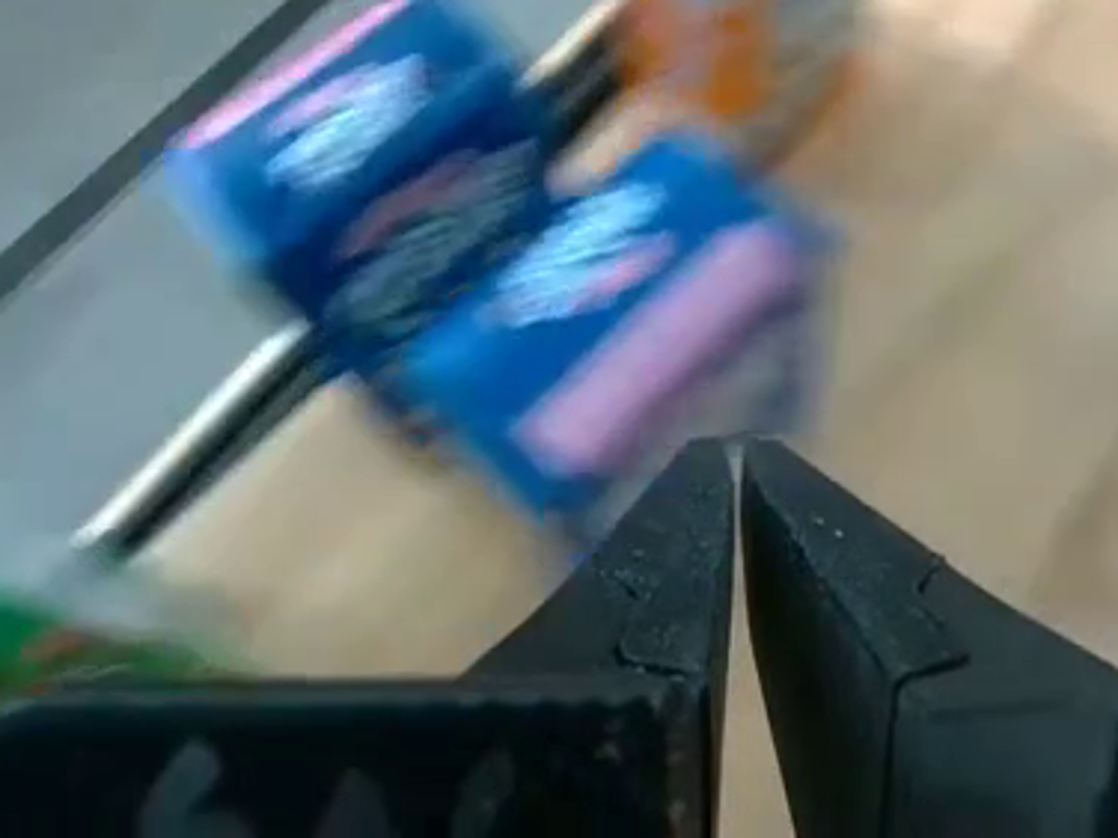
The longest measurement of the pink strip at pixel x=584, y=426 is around 57 millimetres.
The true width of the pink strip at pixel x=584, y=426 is 14 millimetres.
